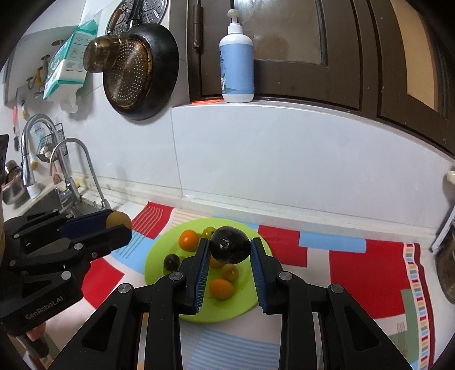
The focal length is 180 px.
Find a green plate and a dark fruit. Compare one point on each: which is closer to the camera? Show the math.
Green plate: at (213, 310), depth: about 20.3 cm
Dark fruit: at (229, 246), depth: about 10.5 cm
Comparison: 10.5 < 20.3
Closer: dark fruit
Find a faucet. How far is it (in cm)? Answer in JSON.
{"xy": [105, 204], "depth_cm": 38.9}
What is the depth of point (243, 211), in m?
0.351
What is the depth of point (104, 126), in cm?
37.2
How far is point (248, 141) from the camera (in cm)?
28.8
